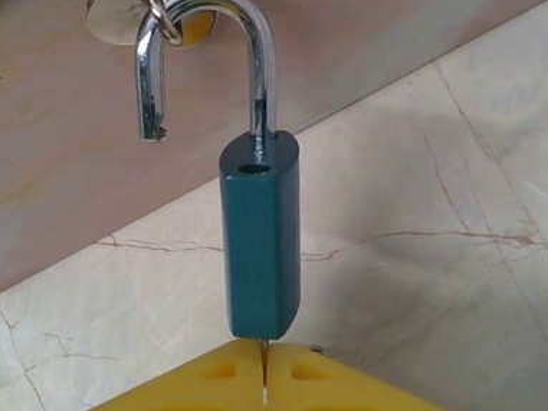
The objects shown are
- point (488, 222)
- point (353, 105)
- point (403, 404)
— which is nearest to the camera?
point (403, 404)

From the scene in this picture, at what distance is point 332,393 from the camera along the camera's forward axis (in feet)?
0.248

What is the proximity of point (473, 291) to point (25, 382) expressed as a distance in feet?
0.366

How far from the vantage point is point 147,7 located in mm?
79

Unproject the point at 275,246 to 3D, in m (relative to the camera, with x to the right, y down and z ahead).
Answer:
(0.000, 0.006, 0.079)

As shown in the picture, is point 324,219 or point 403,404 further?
point 324,219

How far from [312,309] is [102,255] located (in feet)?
0.202

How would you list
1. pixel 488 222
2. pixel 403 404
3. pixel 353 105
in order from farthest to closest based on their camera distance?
pixel 353 105
pixel 488 222
pixel 403 404

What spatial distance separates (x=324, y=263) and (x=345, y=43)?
0.044 m

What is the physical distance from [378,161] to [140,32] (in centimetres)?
5.8

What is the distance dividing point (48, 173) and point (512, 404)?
0.097 meters

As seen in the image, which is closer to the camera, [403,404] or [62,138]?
[403,404]

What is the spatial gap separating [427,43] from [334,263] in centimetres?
4.9

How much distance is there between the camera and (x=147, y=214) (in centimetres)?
14.3

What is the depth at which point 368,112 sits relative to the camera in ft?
0.402

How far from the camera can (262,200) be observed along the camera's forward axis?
7.8cm

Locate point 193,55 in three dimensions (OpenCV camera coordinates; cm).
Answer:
(-1.4, -2.7, 9.9)

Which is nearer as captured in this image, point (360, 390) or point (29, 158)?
point (360, 390)

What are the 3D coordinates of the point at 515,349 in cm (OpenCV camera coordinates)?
(3.9, 2.3, 9.5)

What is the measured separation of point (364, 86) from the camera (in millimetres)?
121

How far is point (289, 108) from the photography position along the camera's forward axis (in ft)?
0.397

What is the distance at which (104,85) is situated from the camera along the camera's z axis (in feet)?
0.326

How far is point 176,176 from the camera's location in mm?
132
